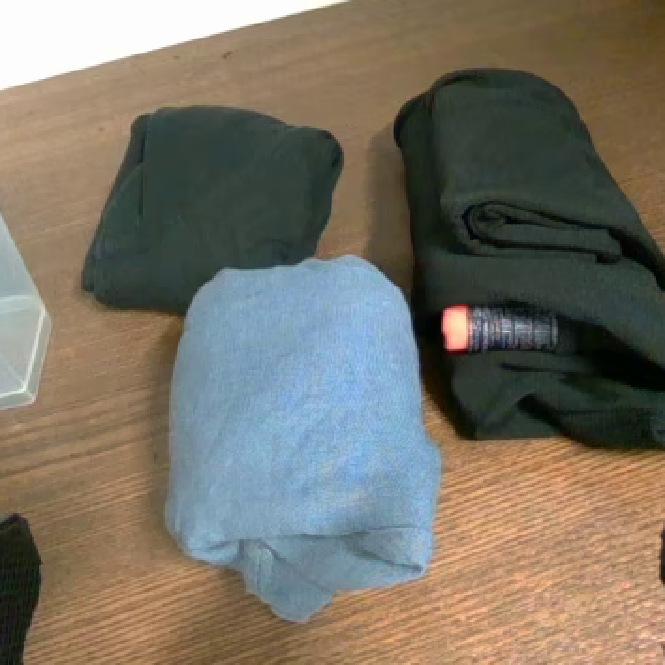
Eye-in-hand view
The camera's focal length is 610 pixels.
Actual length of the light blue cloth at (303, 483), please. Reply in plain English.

The physical length of the light blue cloth at (303, 483) comes to roughly 12.8 cm.

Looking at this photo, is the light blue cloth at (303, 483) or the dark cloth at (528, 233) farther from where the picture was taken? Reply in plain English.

Between the light blue cloth at (303, 483) and the dark cloth at (528, 233), the one lying at greater depth is the dark cloth.

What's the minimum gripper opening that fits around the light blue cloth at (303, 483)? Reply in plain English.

The real-world width of the light blue cloth at (303, 483) is close to 9.0 cm.

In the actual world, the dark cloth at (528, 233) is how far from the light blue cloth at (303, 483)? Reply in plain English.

Straight-line distance, the dark cloth at (528, 233) to the light blue cloth at (303, 483): 14.8 cm.

